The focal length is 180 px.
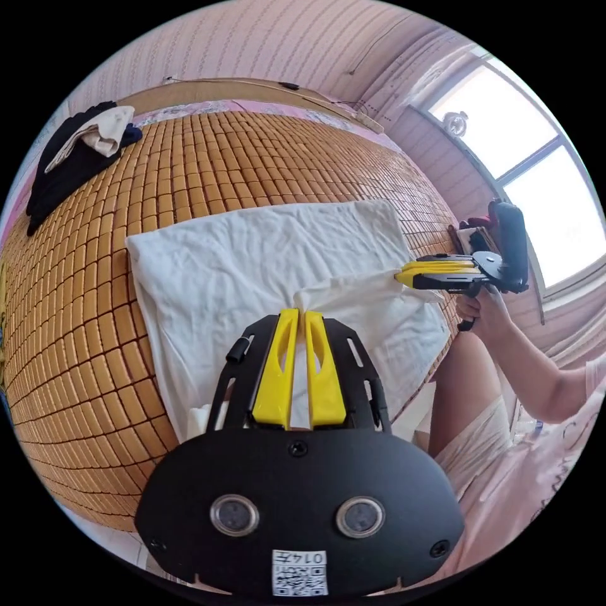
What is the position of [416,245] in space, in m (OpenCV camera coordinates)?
(0.283, -0.165, 0.384)

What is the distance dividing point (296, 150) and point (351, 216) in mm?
224

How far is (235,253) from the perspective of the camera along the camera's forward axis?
0.197 metres

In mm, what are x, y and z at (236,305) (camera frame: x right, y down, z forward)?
(-74, -5, 181)

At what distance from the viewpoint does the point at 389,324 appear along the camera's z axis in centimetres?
25.4

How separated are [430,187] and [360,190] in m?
0.772

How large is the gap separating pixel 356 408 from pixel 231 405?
0.049 m

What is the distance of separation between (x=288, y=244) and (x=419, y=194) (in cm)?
70.7

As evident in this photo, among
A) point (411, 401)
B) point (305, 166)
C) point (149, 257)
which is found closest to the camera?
point (149, 257)

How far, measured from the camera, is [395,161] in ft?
1.952

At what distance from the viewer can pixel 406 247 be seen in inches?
12.85

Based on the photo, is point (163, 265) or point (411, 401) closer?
point (163, 265)

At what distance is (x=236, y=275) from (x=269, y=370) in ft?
0.474

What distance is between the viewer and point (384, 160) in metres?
0.524

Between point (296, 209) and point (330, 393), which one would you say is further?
point (296, 209)

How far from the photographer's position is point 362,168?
40.6 centimetres

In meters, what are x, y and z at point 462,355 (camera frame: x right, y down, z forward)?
(0.423, 0.121, 0.360)

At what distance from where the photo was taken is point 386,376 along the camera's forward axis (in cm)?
23.2

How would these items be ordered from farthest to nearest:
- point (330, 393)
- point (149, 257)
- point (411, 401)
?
point (411, 401) > point (149, 257) > point (330, 393)

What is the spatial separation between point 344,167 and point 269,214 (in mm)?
302

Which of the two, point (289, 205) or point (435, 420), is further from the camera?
point (435, 420)

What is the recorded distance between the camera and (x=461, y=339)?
1.292ft

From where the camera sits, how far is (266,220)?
227 millimetres
